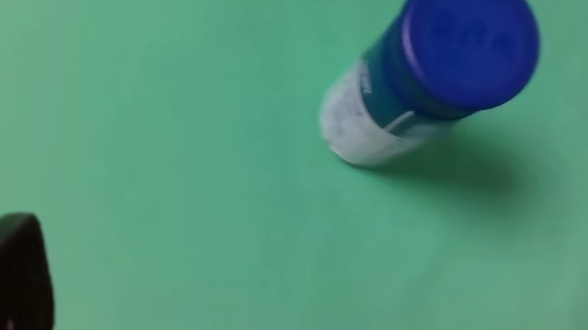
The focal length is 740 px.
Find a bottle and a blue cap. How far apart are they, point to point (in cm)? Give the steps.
Bottle: at (455, 55), depth: about 24.3 cm
Blue cap: at (466, 27), depth: about 24.7 cm
Offset across the image: about 1.0 cm
Depth offset = 24.7 - 24.3 = 0.4 cm
Straight-line distance = sqrt(offset across the image^2 + depth offset^2) = sqrt(1.0^2 + 0.4^2) = 1.1 cm
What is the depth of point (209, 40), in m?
0.408
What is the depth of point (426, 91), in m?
0.243
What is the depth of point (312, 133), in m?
0.405
